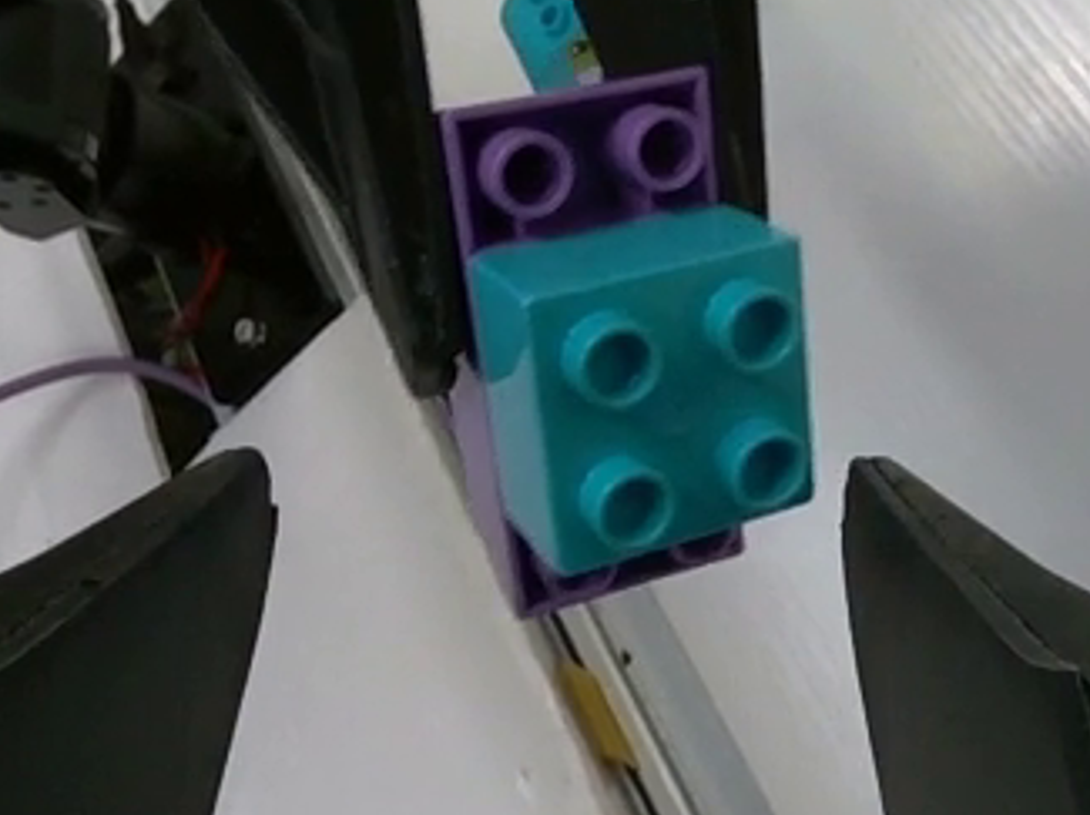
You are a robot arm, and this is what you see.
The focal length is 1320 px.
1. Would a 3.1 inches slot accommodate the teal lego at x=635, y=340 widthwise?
yep
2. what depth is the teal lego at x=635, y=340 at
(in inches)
~5.2 inches
